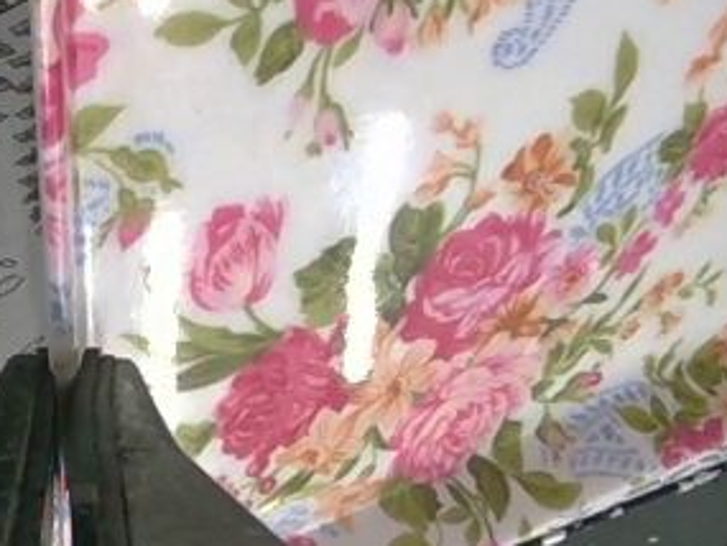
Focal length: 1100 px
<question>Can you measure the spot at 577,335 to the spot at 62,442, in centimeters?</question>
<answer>Roughly 12.5 centimeters</answer>
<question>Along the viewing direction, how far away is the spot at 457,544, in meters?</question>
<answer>Roughly 0.218 meters</answer>
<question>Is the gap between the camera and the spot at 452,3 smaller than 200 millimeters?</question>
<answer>Yes</answer>
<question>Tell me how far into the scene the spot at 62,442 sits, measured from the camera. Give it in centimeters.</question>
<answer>Roughly 10.8 centimeters</answer>
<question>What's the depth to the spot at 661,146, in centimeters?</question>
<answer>Roughly 19.6 centimeters</answer>
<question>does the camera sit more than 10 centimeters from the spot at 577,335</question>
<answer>Yes</answer>
